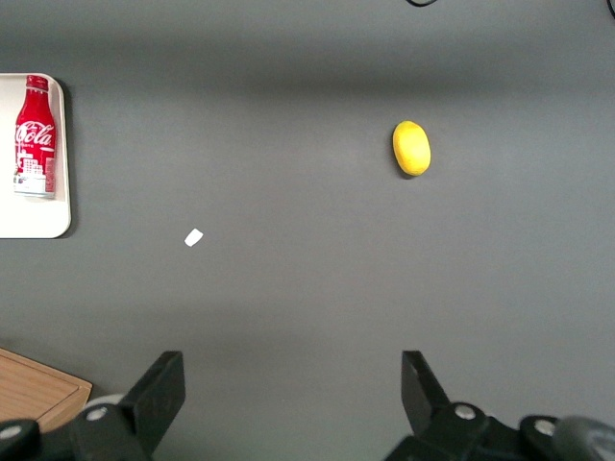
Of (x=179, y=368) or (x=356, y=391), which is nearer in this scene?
(x=179, y=368)

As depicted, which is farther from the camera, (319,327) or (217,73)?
(319,327)

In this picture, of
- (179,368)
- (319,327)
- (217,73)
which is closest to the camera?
(179,368)

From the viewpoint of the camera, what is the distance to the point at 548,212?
1.923 ft

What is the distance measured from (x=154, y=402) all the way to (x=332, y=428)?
0.584 m

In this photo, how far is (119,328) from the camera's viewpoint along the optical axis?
59.7 cm

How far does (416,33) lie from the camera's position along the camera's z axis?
555 mm

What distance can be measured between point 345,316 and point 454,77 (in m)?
0.395

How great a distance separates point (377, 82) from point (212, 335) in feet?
1.513

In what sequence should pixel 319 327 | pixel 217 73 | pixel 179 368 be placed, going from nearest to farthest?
1. pixel 179 368
2. pixel 217 73
3. pixel 319 327

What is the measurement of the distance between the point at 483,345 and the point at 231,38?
0.607 meters

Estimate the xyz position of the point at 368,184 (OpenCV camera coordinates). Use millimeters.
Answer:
(83, -65, 575)

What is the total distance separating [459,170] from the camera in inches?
22.64

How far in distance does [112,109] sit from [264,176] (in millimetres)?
241

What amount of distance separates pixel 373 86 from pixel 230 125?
21.9cm

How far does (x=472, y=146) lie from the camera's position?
572mm

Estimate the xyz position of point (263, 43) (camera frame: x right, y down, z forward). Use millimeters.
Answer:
(-72, -267, 554)

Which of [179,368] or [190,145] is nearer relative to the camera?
[179,368]

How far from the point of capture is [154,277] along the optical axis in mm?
587

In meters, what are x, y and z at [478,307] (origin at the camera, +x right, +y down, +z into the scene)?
(0.259, 0.126, 0.603)

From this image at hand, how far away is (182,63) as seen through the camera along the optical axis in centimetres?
55.5

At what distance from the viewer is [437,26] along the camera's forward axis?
555mm

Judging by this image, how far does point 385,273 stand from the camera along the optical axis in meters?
0.592
